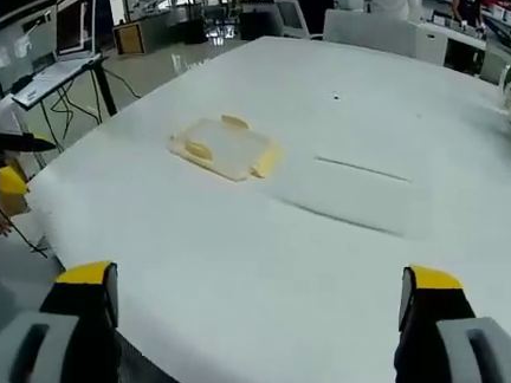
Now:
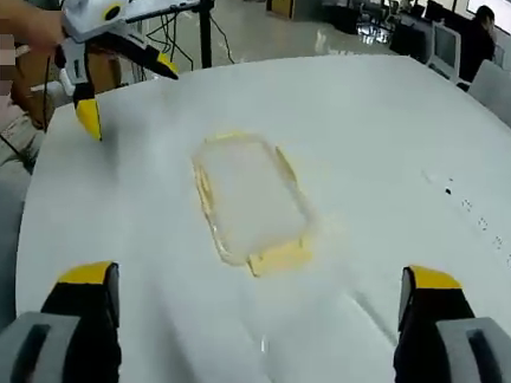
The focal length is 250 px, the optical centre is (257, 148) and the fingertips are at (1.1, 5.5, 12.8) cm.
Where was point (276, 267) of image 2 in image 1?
[269, 166]
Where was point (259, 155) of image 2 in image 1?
[213, 126]
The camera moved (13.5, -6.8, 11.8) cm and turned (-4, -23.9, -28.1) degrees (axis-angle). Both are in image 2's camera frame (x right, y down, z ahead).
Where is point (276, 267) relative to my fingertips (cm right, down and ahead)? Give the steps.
Match in image 1: (269, 166)
Lens distortion: large, but it has little effect on this depth
With the camera's turn undone = (269, 166) rotated by (4, 23.9, 28.1) degrees = (370, 181)
Parallax in x = 370 − 276 = 94 px
Pixels from centre = 370 − 257 = 113 px
Depth = (focal length × move right − pixels from centre × move ahead) / parallax = (250 × 13.5 − 113 × 11.8) / 94 = (3375 − 1333.4) / 94 = 2041.6 / 94 = 21.7 cm
Right of the camera ≈ 1.7 cm
Down from the camera ≈ 11.2 cm
Offset = (right, down, depth) − fingertips = (1.7, 11.2, 21.7) − (1.1, 5.5, 12.8) = (0.6, 5.7, 8.9) cm
Is that point where the fingertips would close? no
